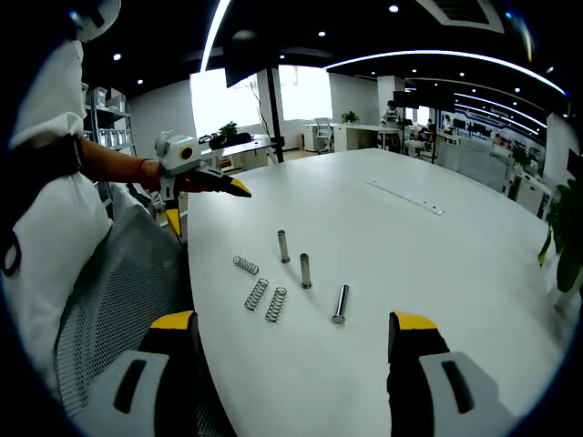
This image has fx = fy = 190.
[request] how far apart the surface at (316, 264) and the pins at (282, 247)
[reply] Somewhere around 0.063 meters.
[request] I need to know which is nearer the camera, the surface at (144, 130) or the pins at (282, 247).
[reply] The pins at (282, 247) is closer to the camera.
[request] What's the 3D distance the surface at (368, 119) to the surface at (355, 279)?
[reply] About 6.862 meters apart.
